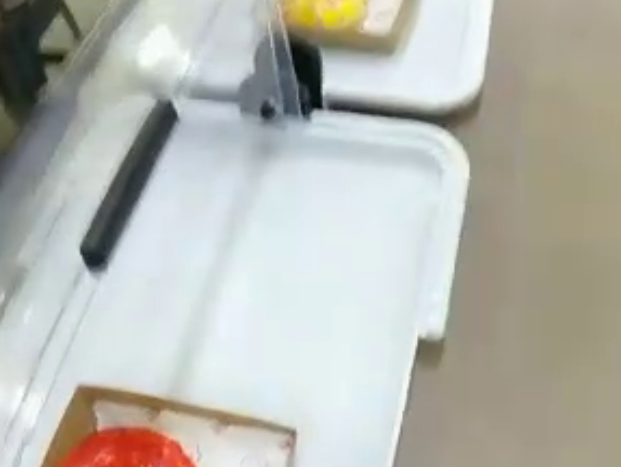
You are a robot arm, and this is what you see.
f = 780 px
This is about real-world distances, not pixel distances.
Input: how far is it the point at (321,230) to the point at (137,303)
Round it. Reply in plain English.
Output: Going straight from the point at (321,230) to the point at (137,303) covers 14 centimetres.
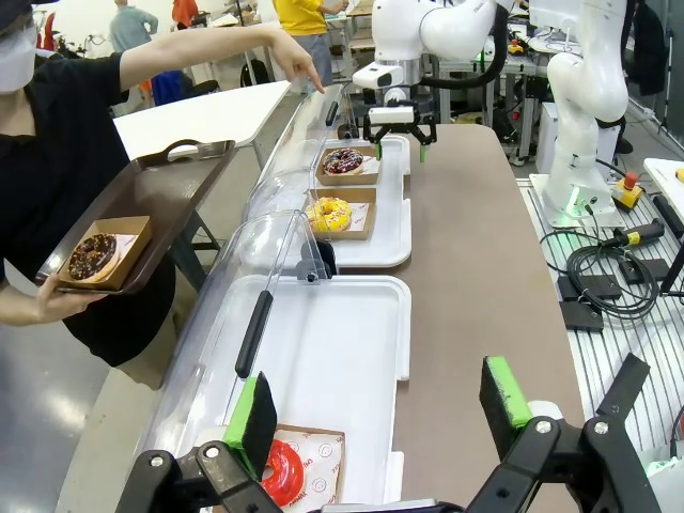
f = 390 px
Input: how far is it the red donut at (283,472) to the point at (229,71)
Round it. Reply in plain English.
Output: Going straight from the red donut at (283,472) to the point at (229,71) covers 341 centimetres.
